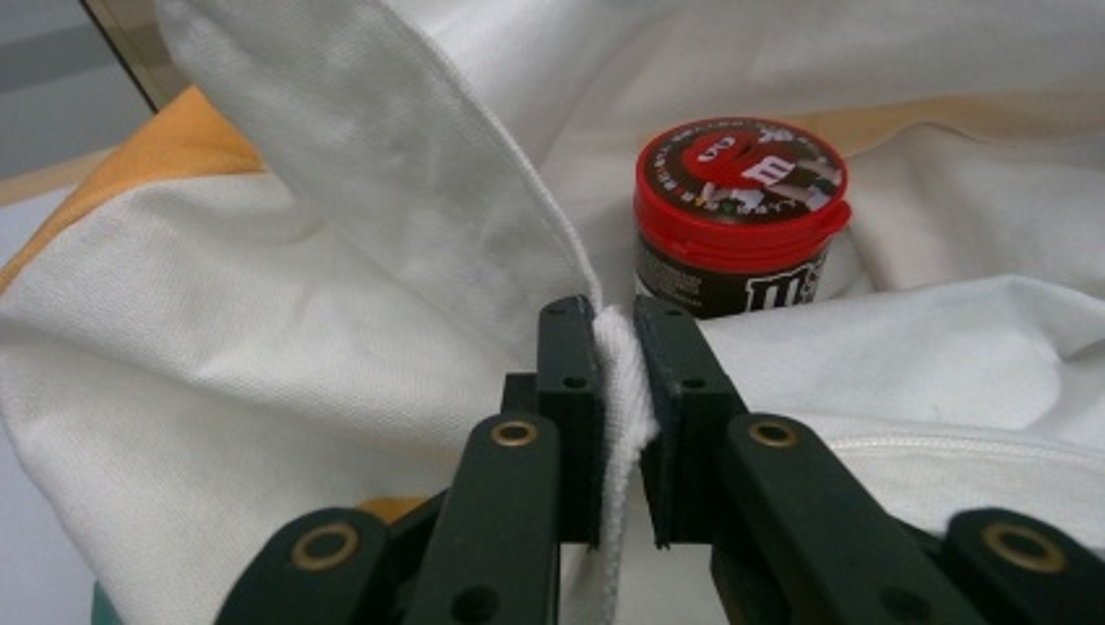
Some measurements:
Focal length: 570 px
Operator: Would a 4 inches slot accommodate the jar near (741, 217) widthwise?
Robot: Yes
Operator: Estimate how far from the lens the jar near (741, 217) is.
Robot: 6.3 inches.
